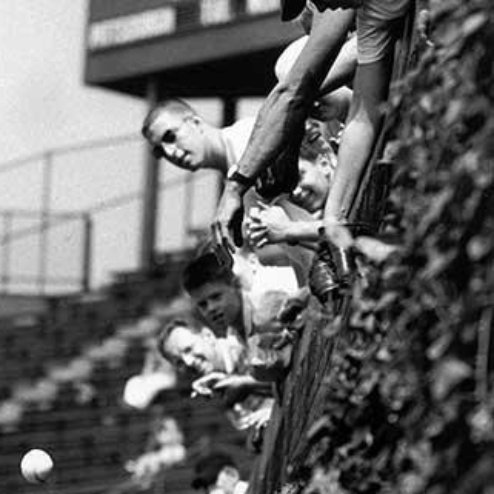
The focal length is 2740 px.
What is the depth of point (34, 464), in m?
9.47
